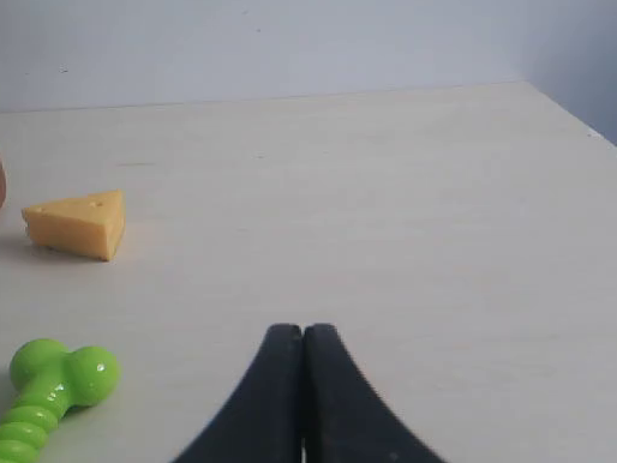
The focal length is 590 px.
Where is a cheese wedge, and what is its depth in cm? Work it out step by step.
Position in the image: (78, 223)
Edges: (29, 238), (125, 223)
Span in pixels = √((125 − 29)² + (238 − 223)²) = 97 px
Actual span ≈ 7.0 cm
Distance = focal length × actual span / span in pixels = 590 × 7.0 / 97 = 42.6 cm
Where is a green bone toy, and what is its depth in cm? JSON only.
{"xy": [29, 413], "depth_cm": 28.8}
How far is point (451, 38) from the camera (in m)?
0.670
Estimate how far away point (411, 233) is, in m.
0.457
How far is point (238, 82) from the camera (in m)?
0.661
